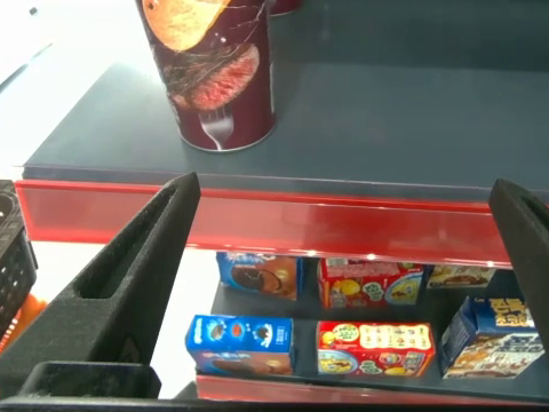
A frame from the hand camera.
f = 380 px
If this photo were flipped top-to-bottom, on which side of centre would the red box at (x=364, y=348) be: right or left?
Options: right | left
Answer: right
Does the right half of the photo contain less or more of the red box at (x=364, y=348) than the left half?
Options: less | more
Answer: more
